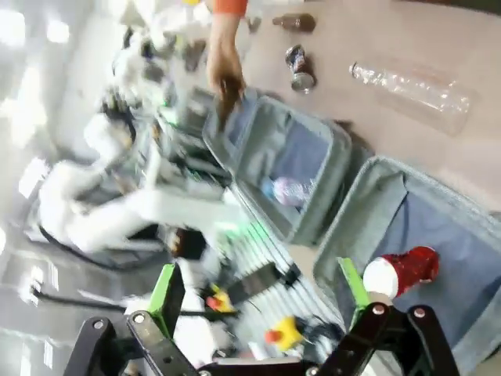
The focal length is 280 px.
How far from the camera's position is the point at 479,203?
287 millimetres

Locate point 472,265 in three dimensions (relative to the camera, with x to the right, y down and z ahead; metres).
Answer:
(0.280, 0.092, 0.272)

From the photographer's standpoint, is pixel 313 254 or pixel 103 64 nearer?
pixel 313 254

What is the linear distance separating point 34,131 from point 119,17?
2681mm

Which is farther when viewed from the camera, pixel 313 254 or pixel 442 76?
pixel 313 254

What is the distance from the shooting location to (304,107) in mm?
651

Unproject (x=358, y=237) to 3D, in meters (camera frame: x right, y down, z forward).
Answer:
(0.177, 0.073, 0.440)

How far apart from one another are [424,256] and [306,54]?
584 millimetres

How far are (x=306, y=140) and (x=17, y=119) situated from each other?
3.740 m

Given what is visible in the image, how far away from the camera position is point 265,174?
0.714 metres

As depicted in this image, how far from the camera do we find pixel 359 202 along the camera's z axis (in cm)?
40.6

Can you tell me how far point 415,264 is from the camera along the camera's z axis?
0.940ft

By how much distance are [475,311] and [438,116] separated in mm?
286

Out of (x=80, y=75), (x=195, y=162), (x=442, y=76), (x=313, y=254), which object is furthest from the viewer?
(x=80, y=75)

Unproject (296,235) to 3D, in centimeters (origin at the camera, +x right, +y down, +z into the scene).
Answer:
(7.9, 7.2, 48.0)

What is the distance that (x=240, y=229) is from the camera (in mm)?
1077

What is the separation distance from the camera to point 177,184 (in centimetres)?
244.3

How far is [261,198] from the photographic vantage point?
2.151ft

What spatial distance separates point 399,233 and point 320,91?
377 mm

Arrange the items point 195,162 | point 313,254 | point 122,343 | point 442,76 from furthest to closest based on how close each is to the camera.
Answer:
point 195,162
point 313,254
point 442,76
point 122,343

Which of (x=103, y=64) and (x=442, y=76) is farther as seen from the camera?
(x=103, y=64)

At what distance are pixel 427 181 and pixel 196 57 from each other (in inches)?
86.54

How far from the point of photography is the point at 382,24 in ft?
1.533
